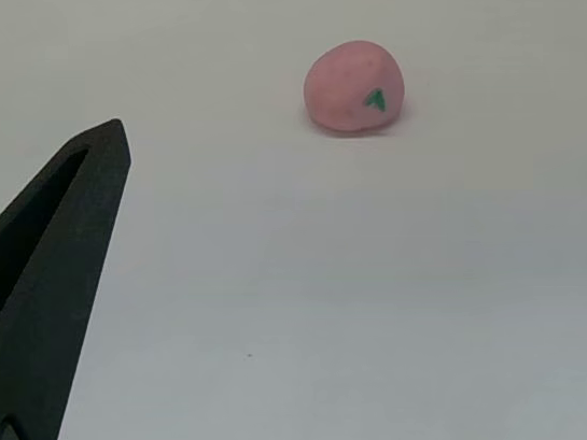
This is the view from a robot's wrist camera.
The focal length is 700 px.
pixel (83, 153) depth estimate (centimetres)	11.4
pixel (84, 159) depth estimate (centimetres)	11.3
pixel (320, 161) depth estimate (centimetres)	40.6
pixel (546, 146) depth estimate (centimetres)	40.5
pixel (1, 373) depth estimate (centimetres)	7.9
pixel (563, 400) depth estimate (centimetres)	28.3
